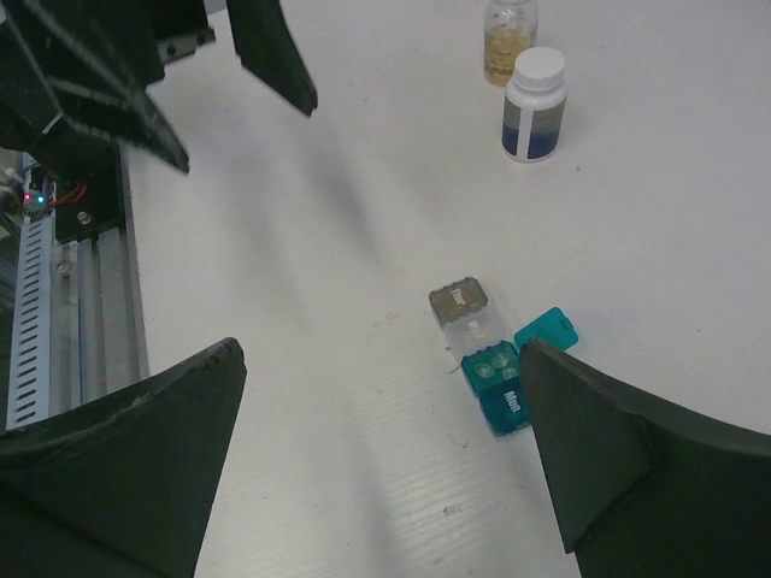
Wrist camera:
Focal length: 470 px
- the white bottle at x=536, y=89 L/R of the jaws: right
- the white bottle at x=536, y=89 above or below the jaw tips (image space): above
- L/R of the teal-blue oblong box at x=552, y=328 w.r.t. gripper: right
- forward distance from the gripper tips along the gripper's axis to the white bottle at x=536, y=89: 0.28 m
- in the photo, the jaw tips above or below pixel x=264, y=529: above
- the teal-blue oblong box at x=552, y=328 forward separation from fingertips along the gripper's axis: 0.10 m
